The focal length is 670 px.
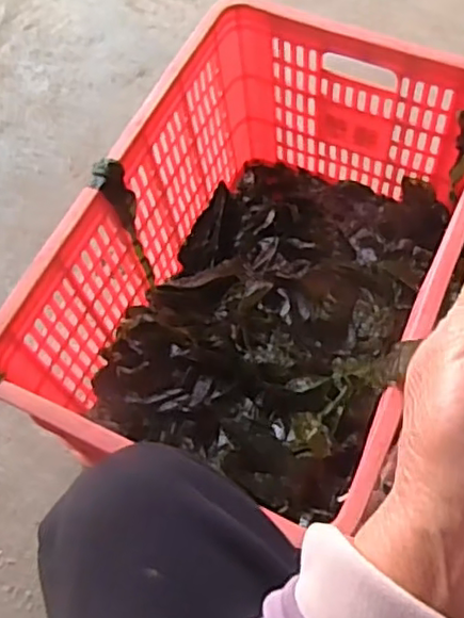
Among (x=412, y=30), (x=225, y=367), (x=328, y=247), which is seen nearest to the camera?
(x=225, y=367)

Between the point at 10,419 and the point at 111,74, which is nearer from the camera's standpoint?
the point at 10,419

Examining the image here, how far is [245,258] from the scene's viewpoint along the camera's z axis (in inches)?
33.64

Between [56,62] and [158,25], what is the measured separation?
0.608 ft

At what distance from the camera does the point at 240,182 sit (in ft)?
3.159

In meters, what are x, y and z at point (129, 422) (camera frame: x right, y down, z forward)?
(-0.113, 0.125, 0.763)

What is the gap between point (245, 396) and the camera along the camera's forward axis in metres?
0.721

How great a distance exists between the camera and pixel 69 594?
0.440 m

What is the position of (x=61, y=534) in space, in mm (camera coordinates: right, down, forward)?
(-113, 149, 461)

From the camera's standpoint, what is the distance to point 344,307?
2.501 ft

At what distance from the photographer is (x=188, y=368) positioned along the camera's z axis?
74.6 centimetres

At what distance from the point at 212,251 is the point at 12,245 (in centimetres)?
29.6

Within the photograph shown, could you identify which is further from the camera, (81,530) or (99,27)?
(99,27)

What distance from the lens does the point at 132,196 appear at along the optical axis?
2.342 ft

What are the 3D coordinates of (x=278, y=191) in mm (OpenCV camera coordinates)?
(67, -168, 935)

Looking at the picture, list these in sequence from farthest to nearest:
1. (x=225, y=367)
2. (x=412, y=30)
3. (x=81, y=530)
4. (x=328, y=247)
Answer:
(x=412, y=30)
(x=328, y=247)
(x=225, y=367)
(x=81, y=530)

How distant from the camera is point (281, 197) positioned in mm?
930

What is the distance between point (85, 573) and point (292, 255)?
49.1 centimetres

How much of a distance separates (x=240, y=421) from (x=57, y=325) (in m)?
0.212

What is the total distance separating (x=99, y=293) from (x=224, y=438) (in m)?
0.207

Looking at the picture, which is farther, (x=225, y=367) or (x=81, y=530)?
(x=225, y=367)

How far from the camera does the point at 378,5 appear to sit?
3.631ft

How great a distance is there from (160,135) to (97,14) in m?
0.559
